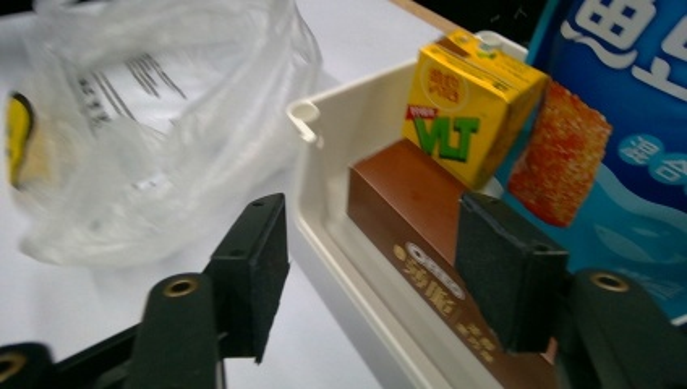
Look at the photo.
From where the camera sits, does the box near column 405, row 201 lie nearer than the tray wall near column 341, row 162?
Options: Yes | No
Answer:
Yes
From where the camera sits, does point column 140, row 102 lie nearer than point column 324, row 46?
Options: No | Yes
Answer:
Yes
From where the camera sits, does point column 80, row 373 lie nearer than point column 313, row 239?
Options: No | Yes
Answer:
Yes
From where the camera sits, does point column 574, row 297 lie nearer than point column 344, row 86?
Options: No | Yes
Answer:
Yes
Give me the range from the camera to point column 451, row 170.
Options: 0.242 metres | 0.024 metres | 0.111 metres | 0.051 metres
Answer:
0.242 metres
